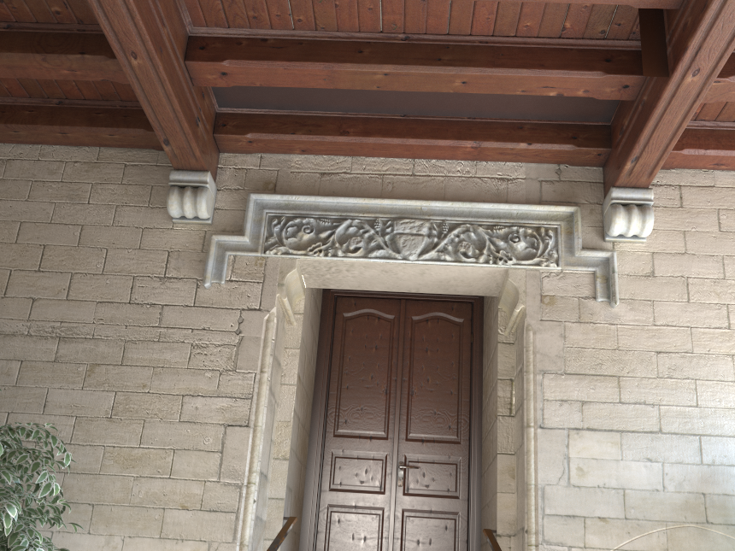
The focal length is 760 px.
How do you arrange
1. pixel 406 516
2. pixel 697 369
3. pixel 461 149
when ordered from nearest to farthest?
pixel 697 369, pixel 461 149, pixel 406 516

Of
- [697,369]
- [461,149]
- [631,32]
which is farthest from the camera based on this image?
[461,149]

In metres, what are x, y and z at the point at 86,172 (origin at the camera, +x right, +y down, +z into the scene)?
(-1.55, -0.56, 4.22)

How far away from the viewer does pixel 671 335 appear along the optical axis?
3.74 metres

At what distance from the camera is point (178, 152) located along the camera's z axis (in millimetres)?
3848

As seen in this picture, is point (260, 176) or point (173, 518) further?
point (260, 176)

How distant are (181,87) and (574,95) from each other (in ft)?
5.98

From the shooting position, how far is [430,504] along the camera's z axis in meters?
4.59

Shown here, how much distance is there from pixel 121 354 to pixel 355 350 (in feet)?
5.51

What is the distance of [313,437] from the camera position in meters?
4.75

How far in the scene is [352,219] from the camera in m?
4.03

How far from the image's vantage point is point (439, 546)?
4.50 m

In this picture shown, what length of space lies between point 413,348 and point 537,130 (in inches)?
66.8

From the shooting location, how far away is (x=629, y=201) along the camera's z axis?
383 cm

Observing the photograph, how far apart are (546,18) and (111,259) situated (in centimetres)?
246

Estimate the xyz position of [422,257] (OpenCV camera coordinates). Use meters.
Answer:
(0.29, -0.09, 3.92)

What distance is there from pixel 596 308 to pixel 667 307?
0.35 metres

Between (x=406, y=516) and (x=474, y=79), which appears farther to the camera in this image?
(x=406, y=516)

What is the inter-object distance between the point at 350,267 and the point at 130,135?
139 centimetres

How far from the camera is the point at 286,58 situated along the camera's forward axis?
353cm

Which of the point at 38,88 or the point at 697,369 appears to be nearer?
the point at 697,369

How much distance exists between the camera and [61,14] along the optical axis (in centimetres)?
357

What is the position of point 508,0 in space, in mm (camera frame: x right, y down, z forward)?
(557, -1088, 3064)
